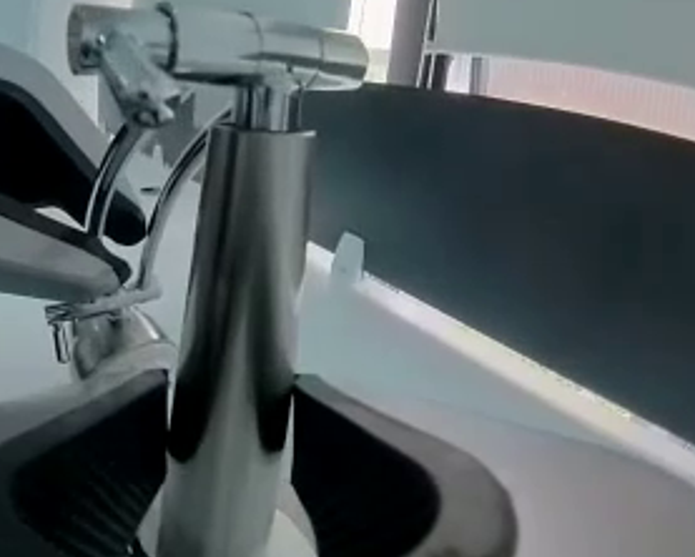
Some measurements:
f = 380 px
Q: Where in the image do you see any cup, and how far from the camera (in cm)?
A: I can't find the cup in this picture.
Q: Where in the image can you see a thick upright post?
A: x=242, y=317
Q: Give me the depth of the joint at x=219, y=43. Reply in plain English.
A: About 5.8cm from the camera.
